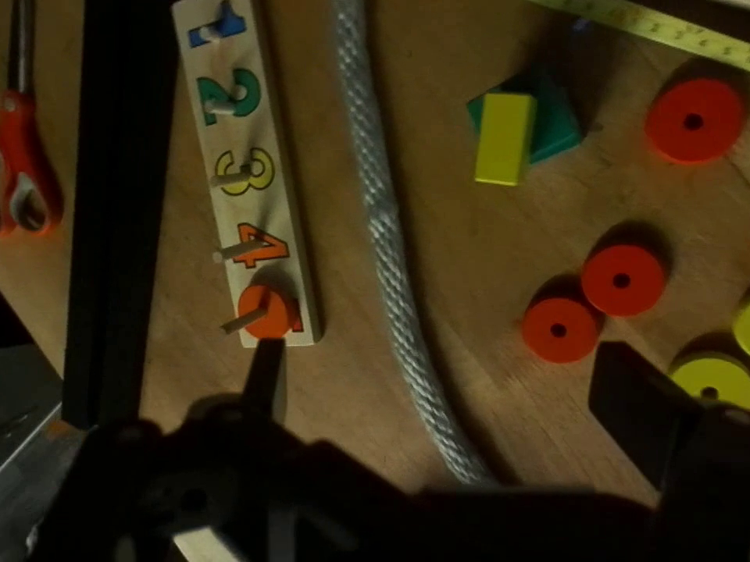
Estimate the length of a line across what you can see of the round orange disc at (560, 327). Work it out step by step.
Physical span ≈ 3.3 cm
Edges: (550, 361), (570, 300)
Apparent span = √((570 - 550)² + (361 - 300)²) = 64 px
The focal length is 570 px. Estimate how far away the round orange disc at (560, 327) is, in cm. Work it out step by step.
Depth = focal length · physical span / apparent span = 570 · 3.3 / 64 = 29.4 cm
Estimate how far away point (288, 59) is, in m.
0.326
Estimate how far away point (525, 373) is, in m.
0.312
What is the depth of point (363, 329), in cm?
34.9
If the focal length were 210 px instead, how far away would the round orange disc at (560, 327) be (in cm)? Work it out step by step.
Depth = focal length · physical span / apparent span = 210 · 3.3 / 64 = 10.8 cm
